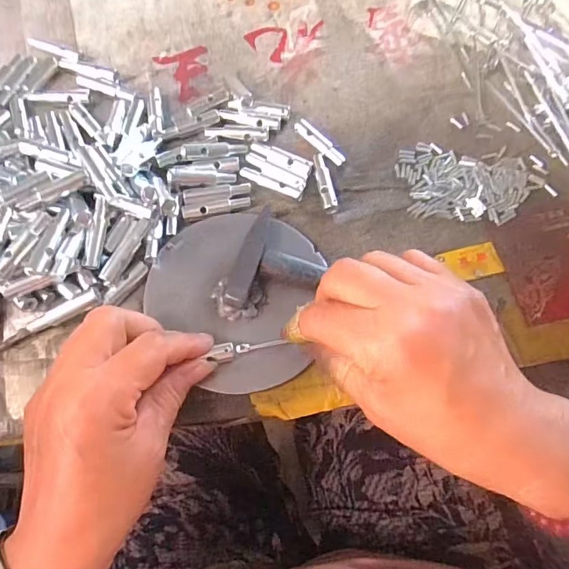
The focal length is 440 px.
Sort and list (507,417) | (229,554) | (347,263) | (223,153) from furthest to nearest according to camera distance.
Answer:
(229,554) > (223,153) > (347,263) > (507,417)

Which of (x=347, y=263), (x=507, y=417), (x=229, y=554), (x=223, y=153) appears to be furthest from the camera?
(x=229, y=554)

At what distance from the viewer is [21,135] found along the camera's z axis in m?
0.343

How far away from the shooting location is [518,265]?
0.326 metres

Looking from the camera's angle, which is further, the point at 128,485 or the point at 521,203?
the point at 521,203

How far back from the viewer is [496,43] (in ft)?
1.309

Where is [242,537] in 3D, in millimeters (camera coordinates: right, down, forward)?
(-40, 236, 401)

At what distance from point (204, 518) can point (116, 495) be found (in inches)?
8.71

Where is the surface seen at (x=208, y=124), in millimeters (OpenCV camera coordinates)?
(-62, -127, 356)

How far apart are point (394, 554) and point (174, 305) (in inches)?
12.03

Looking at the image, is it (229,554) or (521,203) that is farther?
(229,554)

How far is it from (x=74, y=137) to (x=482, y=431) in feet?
1.130

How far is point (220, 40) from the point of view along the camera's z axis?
0.402 meters

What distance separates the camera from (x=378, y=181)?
1.146ft

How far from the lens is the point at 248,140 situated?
0.350 meters

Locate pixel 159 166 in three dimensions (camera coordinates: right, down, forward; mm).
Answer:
(-96, -90, 338)

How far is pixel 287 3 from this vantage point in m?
0.423

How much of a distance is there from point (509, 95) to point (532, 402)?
0.925 ft

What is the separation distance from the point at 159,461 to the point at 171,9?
397 mm

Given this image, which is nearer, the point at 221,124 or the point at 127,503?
the point at 127,503

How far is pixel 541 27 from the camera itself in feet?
1.355

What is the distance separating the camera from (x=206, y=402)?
42.4 centimetres

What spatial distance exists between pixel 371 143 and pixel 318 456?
0.320 metres
